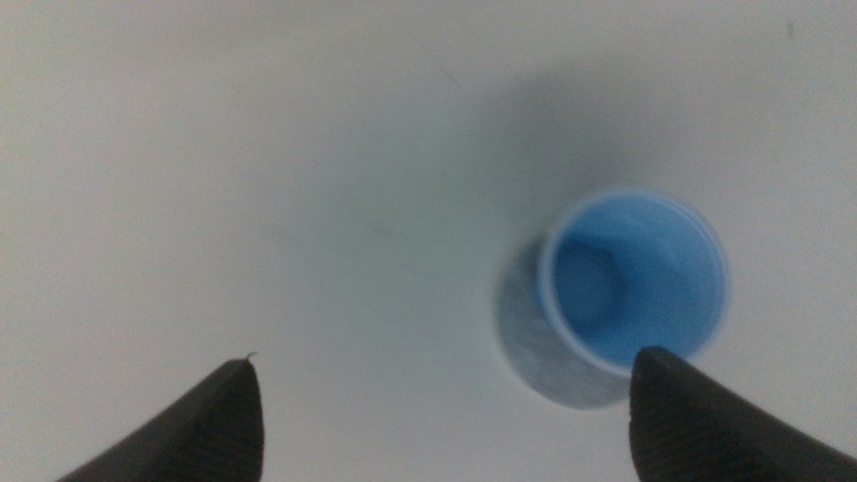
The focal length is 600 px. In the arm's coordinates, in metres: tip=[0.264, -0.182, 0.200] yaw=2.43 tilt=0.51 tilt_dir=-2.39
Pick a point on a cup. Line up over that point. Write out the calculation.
Cup: pixel (632, 295)
Going straight down, the gripper lands at: (424, 347)
Error right in the image ≈ 0.096 m
Error up in the image ≈ 0.021 m
Image right, in the arm's axes = (cos(yaw), sin(yaw)) = (cos(2.43), sin(2.43)) = (-0.757, 0.653)
Image up, in the arm's axes = (-sin(yaw), cos(yaw)) = (-0.653, -0.757)
Move = error right · image right + error up · image up = 0.096 · (-0.757, 0.653) + 0.021 · (-0.653, -0.757) = (-0.086, 0.047) m
Goal = tip + move = (0.264, -0.182) + (-0.086, 0.047) = (0.178, -0.135) m
Distance to move = √((-0.086)² + 0.047²) = 0.098 m
Lined up already (within 0.02 m)? 0.098 ≥ 0.02, so no
